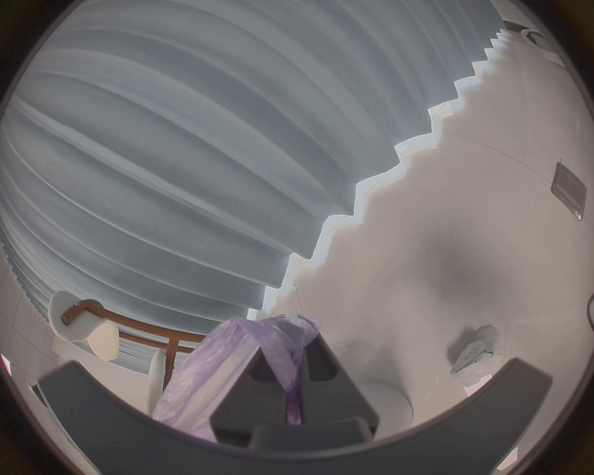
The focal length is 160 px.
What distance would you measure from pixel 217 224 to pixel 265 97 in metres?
0.412

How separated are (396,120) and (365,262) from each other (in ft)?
1.484

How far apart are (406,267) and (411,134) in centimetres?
42.6

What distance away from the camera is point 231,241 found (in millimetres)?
547

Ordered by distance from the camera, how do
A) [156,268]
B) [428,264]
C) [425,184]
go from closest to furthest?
[428,264] < [425,184] < [156,268]

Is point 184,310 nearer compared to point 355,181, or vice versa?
point 355,181

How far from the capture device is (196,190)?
354 mm

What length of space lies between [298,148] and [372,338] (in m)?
0.512

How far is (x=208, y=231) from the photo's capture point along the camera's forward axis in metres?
0.500

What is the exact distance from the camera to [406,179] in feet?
1.404

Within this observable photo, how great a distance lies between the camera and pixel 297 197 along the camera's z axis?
0.520 m

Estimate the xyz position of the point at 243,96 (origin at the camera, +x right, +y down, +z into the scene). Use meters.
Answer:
(-0.121, -0.325, 0.283)

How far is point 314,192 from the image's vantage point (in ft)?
1.546

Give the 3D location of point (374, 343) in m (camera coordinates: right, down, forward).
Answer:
(0.195, 0.259, 0.329)

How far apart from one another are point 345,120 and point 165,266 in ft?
2.519

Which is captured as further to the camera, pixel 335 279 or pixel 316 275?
pixel 316 275

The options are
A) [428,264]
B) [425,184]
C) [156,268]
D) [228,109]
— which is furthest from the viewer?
[156,268]

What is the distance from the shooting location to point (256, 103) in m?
0.307

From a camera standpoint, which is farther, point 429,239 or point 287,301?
point 287,301

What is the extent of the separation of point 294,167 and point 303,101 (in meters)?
0.177

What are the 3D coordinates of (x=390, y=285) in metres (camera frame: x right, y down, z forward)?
(0.241, 0.120, 0.364)

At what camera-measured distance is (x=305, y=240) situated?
0.568 metres

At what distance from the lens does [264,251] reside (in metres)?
0.623
